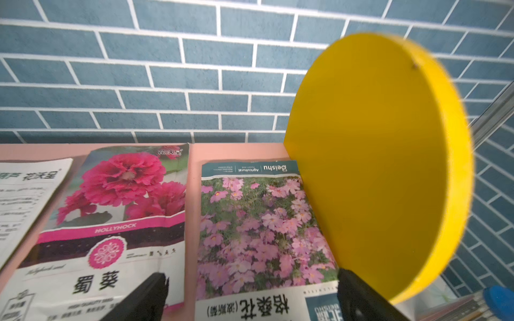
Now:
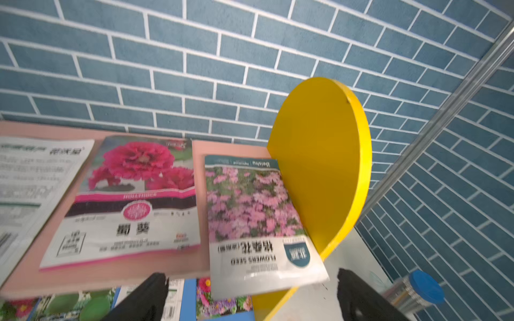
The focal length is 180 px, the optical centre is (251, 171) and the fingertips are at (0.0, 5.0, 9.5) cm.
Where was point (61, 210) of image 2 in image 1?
[18, 258]
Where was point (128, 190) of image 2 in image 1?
[102, 222]
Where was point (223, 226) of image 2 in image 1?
[217, 271]
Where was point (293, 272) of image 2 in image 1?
out of view
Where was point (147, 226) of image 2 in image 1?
[116, 276]
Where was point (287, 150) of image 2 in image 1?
[311, 143]
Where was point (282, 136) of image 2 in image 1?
[303, 125]
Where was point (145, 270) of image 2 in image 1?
out of view
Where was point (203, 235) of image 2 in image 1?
[188, 287]
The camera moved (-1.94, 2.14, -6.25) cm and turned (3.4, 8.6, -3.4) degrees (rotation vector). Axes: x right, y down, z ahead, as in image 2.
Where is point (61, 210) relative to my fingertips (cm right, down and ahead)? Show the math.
Same point in image 1: (18, 258)
Lens distortion: small
Corrected for the turn = (18, 258) rotated by (-3.4, -8.6, 3.4) degrees = (-91, 278)
Shift in x = -91 - 61 = -152 px
Pixels from centre = -91 - 251 = -342 px
Depth = (focal length * move right - pixels from centre * move ahead) / shift = (180 * (-1.94) - (-342) * (-6.25)) / (-152) = (-349.2 - 2137.5) / (-152) = -2486.7 / (-152) = 16.4 cm
Right of the camera: about -17.3 cm
Down from the camera: about 3.3 cm
From the fingertips = (right, down, depth) - fingertips = (-17.3, 3.3, 16.4) - (0.0, 5.0, 9.5) = (-17.3, -1.7, 6.9) cm
Between the fingers? no
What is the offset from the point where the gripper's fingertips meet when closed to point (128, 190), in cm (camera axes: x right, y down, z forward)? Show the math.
Same point in image 1: (102, 222)
Lens distortion: small
Corrected for the turn = (102, 222) rotated by (-3.4, -8.6, 3.4) degrees = (42, 231)
Shift in x = 42 - 128 = -86 px
Pixels from centre = 42 - 251 = -209 px
Depth = (focal length * move right - pixels from centre * move ahead) / shift = (180 * (-1.94) - (-209) * (-6.25)) / (-86) = (-349.2 - 1306.25) / (-86) = -1655.45 / (-86) = 19.2 cm
Right of the camera = (x - centre x) * depth / focal length = (128 - 251) * 19.2 / 180 = -13.1 cm
Down from the camera = (y - centre y) * depth / focal length = (190 - 171) * 19.2 / 180 = 2.0 cm
From the fingertips = (right, down, depth) - fingertips = (-13.1, 2.0, 19.2) - (0.0, 5.0, 9.5) = (-13.1, -3.0, 9.7) cm
Between the fingers? no
